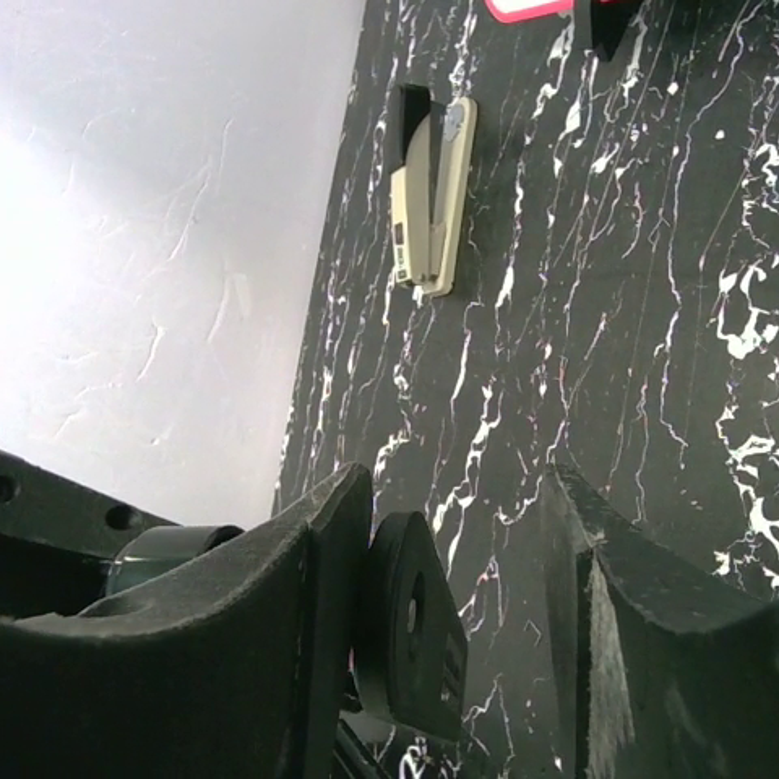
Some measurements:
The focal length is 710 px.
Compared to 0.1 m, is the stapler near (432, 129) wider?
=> no
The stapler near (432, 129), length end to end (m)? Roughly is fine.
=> 0.14 m
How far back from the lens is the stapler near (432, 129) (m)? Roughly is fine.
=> 0.51 m
